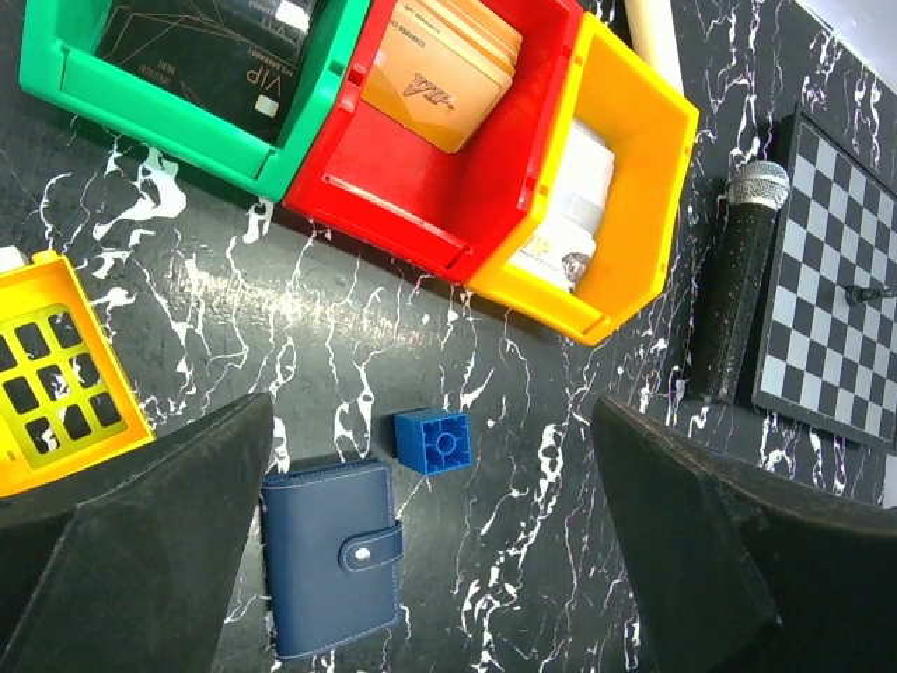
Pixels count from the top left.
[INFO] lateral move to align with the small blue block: Left by 3mm.
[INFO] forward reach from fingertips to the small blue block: 84mm.
